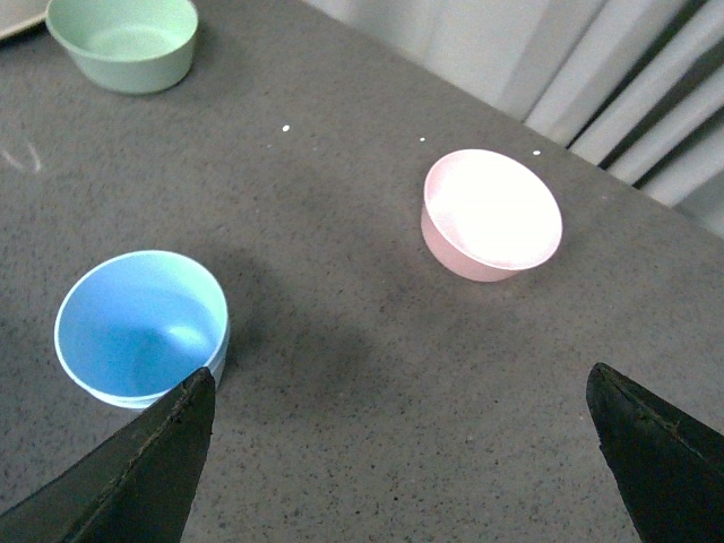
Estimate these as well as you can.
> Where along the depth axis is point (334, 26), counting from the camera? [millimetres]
521 millimetres.
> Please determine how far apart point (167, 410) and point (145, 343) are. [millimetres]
Around 224 millimetres.
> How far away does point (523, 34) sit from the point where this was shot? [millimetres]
Approximately 437 millimetres.
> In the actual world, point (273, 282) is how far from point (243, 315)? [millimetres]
34 millimetres or so.
